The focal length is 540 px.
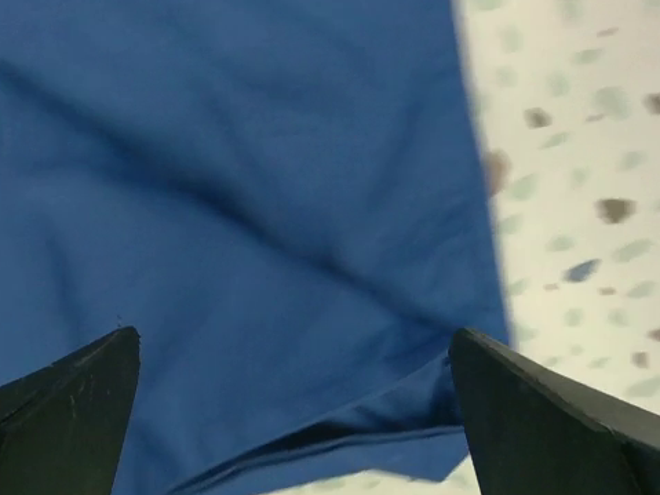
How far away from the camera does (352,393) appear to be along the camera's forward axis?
0.940ft

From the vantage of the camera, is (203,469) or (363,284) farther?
(363,284)

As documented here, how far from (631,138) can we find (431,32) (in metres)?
0.125

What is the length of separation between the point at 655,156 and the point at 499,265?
0.336 feet

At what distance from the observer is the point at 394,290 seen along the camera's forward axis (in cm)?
30.3

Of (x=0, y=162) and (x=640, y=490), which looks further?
(x=0, y=162)

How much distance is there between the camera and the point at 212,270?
29.2 centimetres

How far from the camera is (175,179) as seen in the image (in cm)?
27.7

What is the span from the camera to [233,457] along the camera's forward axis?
0.264 metres

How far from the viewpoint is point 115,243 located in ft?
0.928

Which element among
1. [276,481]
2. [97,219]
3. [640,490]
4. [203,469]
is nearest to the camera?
[640,490]

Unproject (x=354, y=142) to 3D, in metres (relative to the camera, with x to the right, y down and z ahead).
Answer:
(0.012, -0.054, 0.285)

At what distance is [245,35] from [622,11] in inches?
7.50

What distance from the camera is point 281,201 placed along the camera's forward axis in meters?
0.288

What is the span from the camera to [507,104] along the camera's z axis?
0.292 m

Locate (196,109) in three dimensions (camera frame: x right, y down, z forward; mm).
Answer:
(-67, -69, 271)

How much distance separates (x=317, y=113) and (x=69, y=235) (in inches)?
5.69

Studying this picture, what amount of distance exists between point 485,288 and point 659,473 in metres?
0.249

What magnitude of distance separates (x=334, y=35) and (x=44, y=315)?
0.698 feet

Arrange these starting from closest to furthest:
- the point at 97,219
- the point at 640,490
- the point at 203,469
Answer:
the point at 640,490 < the point at 203,469 < the point at 97,219

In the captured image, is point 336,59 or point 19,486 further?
point 336,59

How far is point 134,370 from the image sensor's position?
14.0 cm

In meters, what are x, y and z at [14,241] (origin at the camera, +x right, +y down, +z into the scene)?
(-0.167, -0.003, 0.276)
